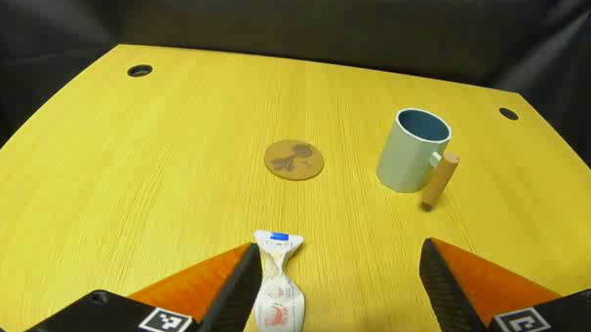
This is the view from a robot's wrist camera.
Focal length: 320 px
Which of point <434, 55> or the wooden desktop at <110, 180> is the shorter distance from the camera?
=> The closer one is the wooden desktop at <110, 180>.
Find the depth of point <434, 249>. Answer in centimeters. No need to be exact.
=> Close to 13 cm.
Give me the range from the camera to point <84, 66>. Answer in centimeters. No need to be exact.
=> I'd say 61 cm.
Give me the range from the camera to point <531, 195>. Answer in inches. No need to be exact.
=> Looks like 16 in.
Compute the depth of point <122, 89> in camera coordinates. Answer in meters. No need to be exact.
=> Around 0.49 m.
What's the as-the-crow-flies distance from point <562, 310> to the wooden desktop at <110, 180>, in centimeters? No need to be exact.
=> approx 42 cm
